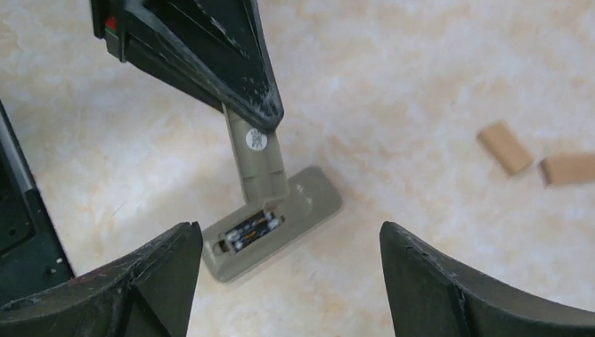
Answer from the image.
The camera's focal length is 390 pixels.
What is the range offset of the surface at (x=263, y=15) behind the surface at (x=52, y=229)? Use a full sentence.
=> The surface at (x=263, y=15) is more remote from the camera than the surface at (x=52, y=229) by 0.096 m.
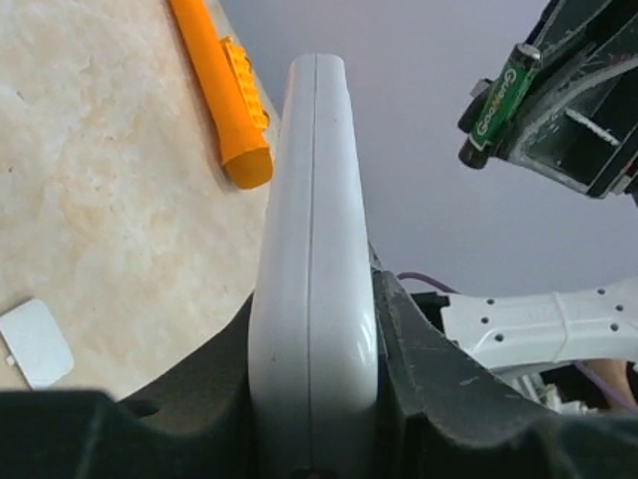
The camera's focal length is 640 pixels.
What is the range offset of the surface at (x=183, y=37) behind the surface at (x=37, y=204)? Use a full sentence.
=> The surface at (x=183, y=37) is more remote from the camera than the surface at (x=37, y=204) by 0.230 m.
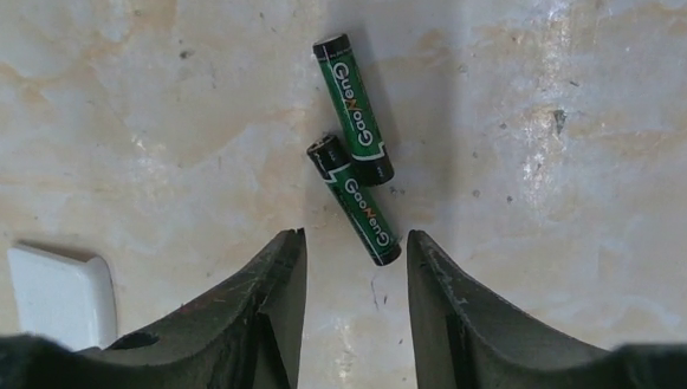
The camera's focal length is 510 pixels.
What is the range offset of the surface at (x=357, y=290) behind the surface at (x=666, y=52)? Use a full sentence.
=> The surface at (x=357, y=290) is more remote from the camera than the surface at (x=666, y=52) by 0.048 m.
